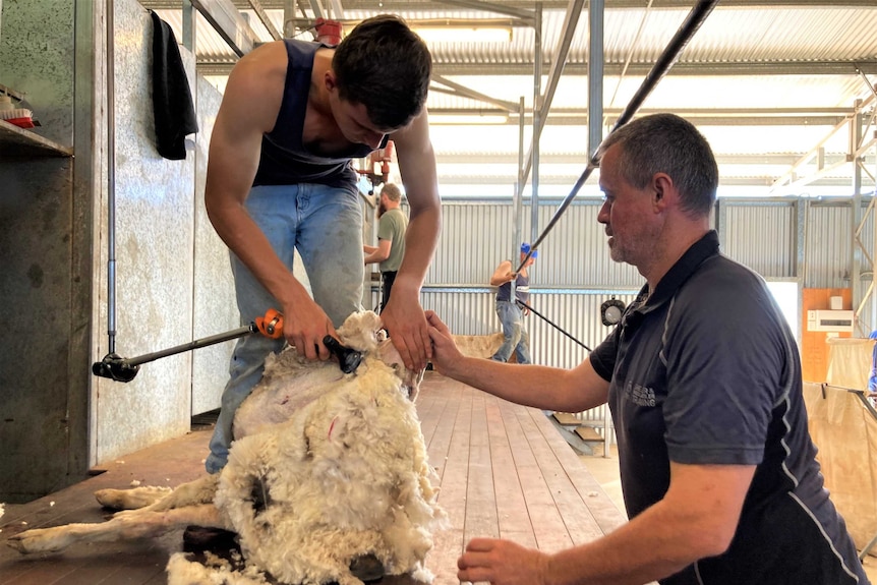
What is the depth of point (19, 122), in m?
2.428
